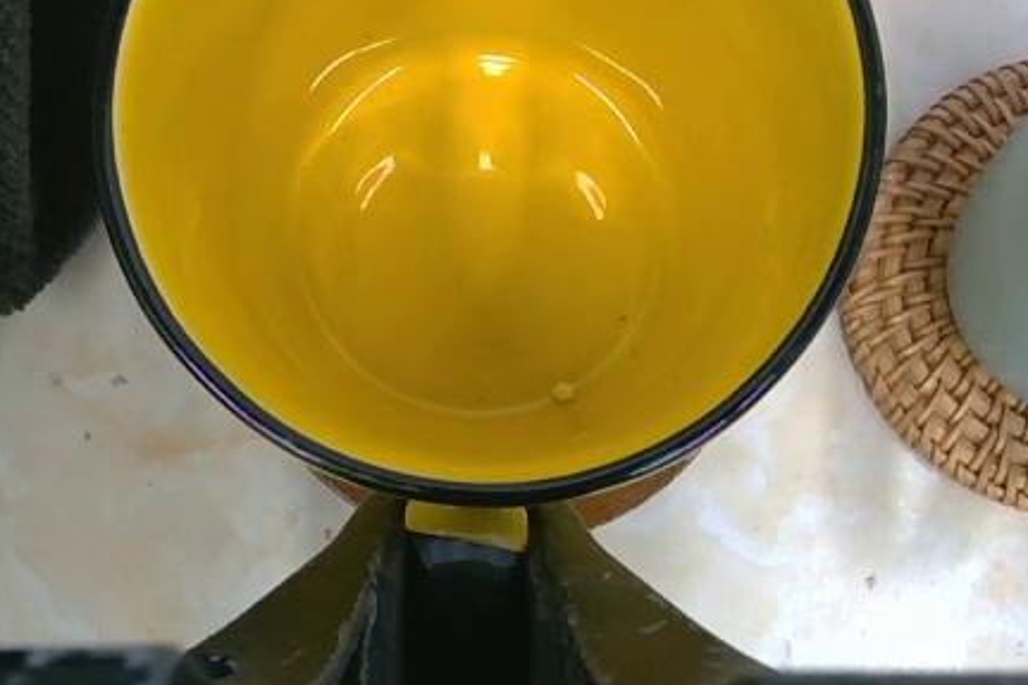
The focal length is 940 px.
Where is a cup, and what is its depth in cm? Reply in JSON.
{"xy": [492, 115], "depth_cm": 17.0}
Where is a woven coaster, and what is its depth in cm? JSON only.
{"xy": [955, 414], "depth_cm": 19.3}
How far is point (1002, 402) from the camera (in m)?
0.193
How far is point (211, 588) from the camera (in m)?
0.201
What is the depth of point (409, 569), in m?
0.107
